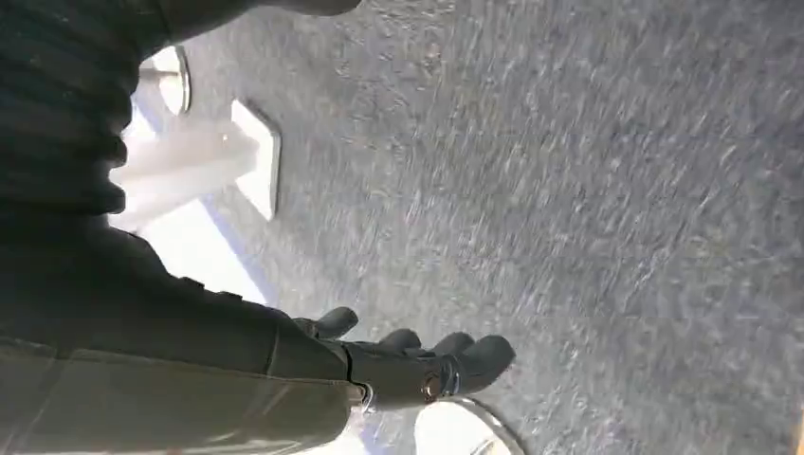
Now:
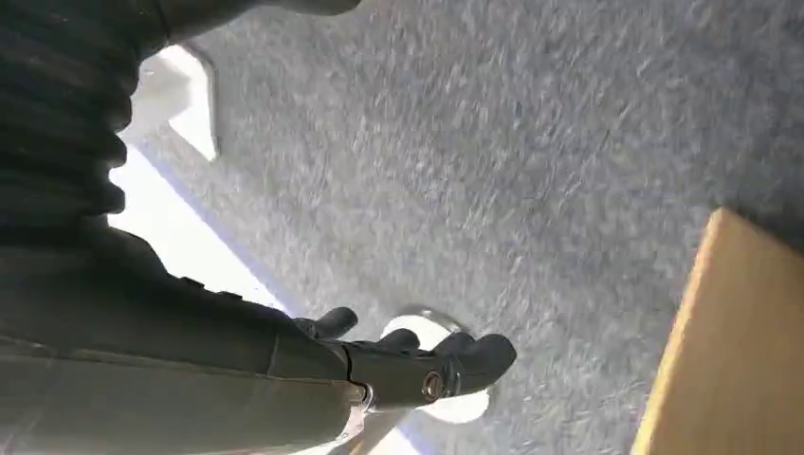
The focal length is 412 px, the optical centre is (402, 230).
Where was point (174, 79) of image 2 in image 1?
[245, 145]
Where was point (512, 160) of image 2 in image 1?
[572, 245]
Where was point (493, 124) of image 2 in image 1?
[553, 206]
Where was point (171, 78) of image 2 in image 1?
[242, 144]
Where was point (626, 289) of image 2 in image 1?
[708, 405]
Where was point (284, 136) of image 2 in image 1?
[339, 202]
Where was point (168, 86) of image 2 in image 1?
[239, 151]
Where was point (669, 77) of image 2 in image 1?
[758, 167]
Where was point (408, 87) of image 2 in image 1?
[465, 163]
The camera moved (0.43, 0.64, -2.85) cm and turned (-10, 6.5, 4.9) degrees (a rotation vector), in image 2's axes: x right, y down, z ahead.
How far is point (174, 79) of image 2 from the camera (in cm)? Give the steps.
Match in image 1: (245, 145)
Lens distortion: small
With the camera's turn undone = (245, 145) rotated by (10, -6.5, -4.9) degrees = (168, 77)
Shift in x = 168 - 174 = -6 px, too small to triangulate
Estimated depth ≈ 115.2 cm
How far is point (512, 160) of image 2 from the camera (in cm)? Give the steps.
Match in image 1: (572, 245)
Lens distortion: small
With the camera's turn undone = (572, 245) rotated by (10, -6.5, -4.9) degrees = (519, 161)
Shift in x = 519 - 512 = 7 px, too small to triangulate
Estimated depth ≈ 66.6 cm
